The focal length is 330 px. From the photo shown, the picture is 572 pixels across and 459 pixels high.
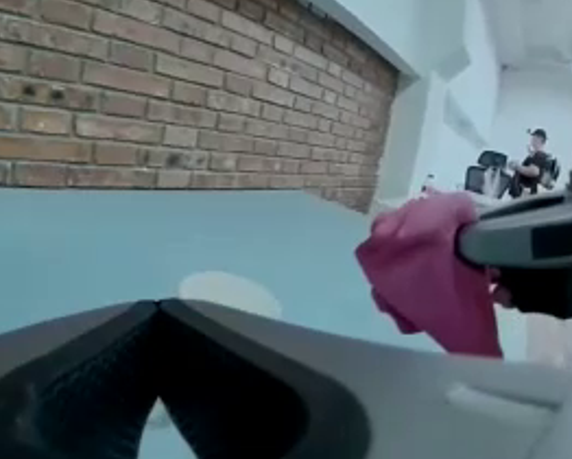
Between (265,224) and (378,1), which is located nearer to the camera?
(265,224)

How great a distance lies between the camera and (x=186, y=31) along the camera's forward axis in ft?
2.252

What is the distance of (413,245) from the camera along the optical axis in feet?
0.795

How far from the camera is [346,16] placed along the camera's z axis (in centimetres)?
105.8

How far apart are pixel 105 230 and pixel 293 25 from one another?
908 millimetres

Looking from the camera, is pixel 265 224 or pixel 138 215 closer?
pixel 138 215

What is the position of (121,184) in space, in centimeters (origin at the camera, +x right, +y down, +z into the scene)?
(-37.7, -9.3, 70.6)

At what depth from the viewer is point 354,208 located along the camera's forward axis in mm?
1873

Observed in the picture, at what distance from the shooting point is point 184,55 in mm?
709

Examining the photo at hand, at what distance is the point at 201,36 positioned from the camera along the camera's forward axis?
0.727 metres

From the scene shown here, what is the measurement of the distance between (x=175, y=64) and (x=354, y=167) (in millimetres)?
1169

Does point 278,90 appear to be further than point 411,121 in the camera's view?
No

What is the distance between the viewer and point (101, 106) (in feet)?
1.928

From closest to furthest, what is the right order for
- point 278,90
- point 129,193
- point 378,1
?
point 129,193, point 278,90, point 378,1

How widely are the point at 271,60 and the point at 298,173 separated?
460 millimetres

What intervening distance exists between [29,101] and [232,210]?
21.17 inches

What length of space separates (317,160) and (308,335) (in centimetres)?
133.1

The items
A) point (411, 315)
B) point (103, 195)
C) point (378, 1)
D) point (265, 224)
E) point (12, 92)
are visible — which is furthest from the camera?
point (378, 1)

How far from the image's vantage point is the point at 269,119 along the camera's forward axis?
3.473 ft

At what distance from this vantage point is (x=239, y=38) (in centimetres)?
83.0

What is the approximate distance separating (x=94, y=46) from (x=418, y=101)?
1758 millimetres

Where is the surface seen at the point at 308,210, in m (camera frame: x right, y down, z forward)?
(0.067, -0.054, 1.034)

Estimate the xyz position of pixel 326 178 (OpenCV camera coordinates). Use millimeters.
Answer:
(178, -217, 1505)
